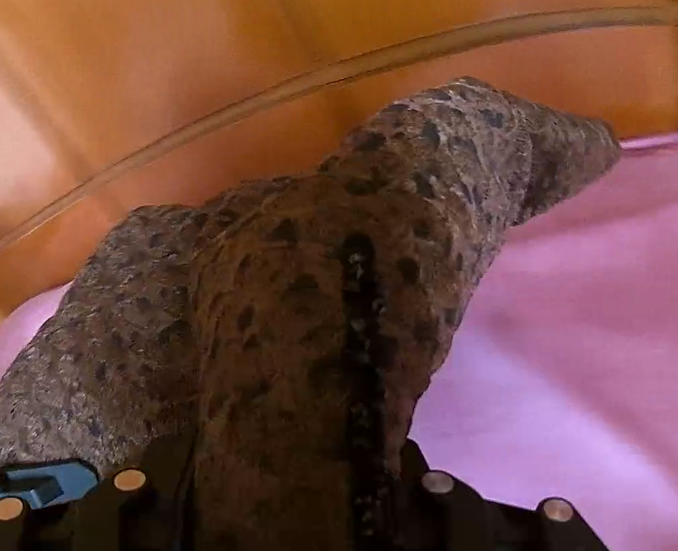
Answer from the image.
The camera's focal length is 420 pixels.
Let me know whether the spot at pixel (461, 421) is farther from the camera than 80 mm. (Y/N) Y
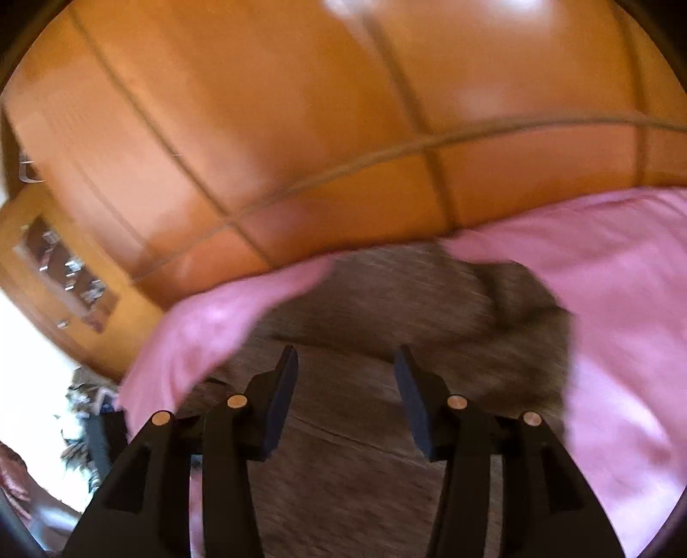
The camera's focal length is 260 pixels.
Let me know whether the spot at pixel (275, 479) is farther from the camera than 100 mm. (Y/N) Y
